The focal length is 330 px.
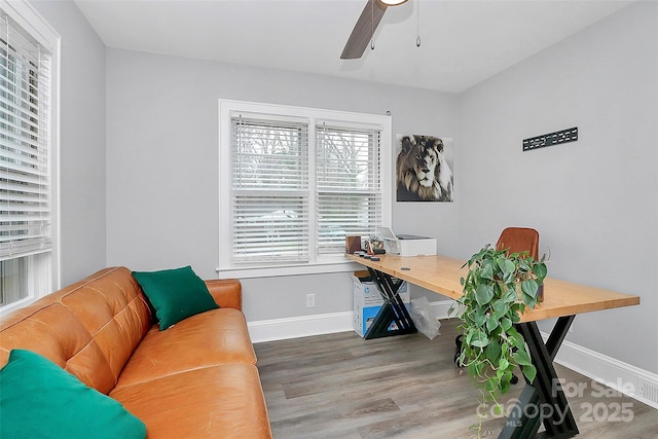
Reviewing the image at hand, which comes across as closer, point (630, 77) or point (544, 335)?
point (630, 77)

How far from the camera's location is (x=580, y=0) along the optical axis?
2195mm

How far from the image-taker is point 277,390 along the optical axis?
7.41 feet

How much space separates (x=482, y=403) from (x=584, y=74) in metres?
2.48

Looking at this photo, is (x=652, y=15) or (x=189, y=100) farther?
(x=189, y=100)

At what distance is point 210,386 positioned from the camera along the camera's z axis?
141cm

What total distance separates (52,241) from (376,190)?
105 inches

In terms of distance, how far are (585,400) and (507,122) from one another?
2.35 m

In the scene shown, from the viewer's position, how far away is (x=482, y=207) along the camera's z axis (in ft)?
11.6

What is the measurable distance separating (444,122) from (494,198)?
41.0 inches

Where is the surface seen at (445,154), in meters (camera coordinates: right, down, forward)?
(1.33, -0.74, 3.78)

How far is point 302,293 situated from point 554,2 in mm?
2988

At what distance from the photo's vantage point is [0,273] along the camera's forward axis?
1596mm

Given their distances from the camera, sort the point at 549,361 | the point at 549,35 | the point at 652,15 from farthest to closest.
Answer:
the point at 549,35, the point at 652,15, the point at 549,361

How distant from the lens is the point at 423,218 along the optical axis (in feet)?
12.1

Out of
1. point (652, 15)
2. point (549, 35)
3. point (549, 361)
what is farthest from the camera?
point (549, 35)

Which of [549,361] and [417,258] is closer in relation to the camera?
[549,361]

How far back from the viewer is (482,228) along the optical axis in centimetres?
352

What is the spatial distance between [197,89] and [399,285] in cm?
258

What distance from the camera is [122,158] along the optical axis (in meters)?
2.77

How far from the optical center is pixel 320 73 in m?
3.28

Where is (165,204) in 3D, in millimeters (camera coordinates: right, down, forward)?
(-1421, -134, 2881)

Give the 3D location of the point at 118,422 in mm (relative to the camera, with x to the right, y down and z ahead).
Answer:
(-646, 622, 1021)
